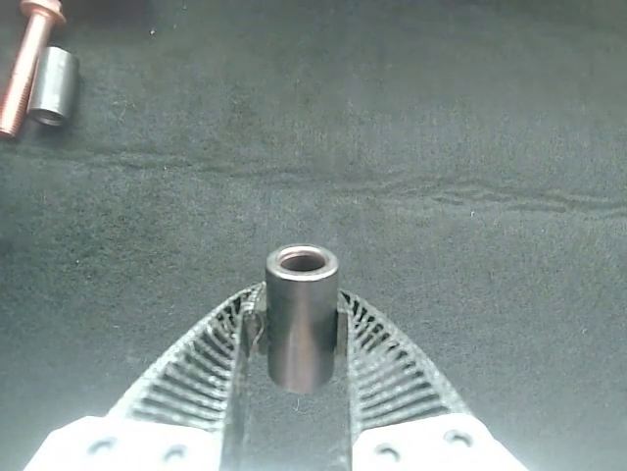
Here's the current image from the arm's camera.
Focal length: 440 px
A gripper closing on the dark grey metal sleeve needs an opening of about 19 mm.
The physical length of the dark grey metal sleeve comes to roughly 42 mm.
